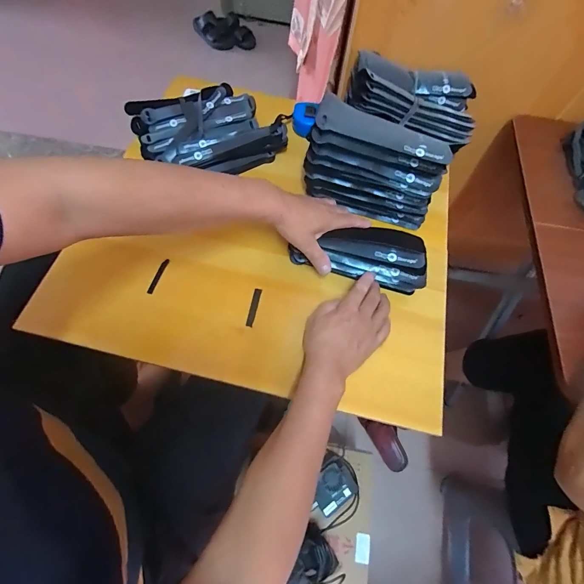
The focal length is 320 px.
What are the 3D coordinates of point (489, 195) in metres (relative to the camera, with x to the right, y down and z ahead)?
(0.555, -0.271, 0.901)

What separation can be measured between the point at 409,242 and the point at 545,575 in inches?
19.18

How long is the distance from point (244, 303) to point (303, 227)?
14.3cm

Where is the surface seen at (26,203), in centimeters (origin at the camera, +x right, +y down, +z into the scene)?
(-21.0, -7.0, 25.3)

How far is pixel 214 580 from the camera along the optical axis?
10.50 inches

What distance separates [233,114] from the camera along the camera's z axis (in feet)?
1.950

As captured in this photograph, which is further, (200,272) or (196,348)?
(200,272)

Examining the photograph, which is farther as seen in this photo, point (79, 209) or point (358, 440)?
point (358, 440)

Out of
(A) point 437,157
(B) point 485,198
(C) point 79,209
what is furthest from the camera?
(B) point 485,198

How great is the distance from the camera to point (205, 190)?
0.350 meters

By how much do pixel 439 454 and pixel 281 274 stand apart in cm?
73.0

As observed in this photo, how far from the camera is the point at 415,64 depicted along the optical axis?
2.030ft

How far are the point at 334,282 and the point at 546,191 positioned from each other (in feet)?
1.509

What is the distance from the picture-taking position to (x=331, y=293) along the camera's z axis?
1.626 ft

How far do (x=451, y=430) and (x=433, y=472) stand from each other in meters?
0.128

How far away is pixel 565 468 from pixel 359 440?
0.518 m

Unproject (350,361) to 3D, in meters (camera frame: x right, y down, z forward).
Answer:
(0.078, 0.091, 0.422)

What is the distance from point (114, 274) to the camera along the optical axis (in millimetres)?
483

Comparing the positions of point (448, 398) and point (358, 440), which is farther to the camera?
point (448, 398)

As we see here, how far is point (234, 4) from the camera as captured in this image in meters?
1.627

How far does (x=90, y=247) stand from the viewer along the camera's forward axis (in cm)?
49.7

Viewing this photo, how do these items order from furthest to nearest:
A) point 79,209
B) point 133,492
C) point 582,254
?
point 582,254 > point 133,492 > point 79,209

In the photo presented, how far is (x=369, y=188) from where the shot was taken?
1.701 ft
